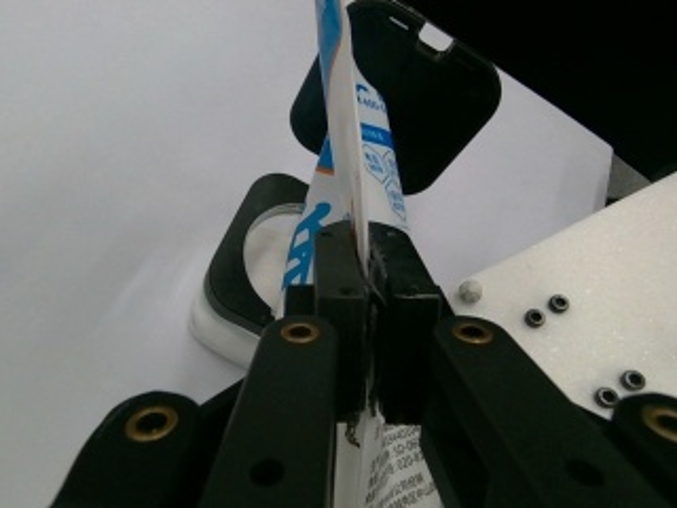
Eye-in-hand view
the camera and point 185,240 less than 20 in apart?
Yes
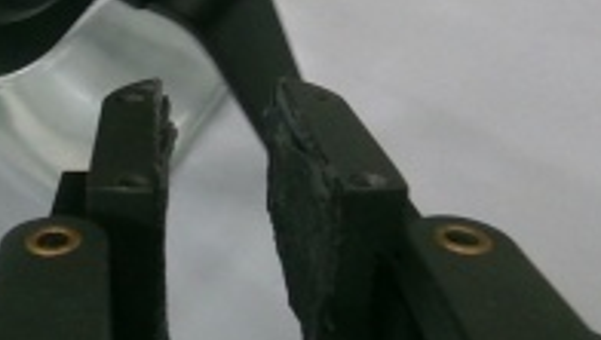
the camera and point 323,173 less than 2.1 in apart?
No
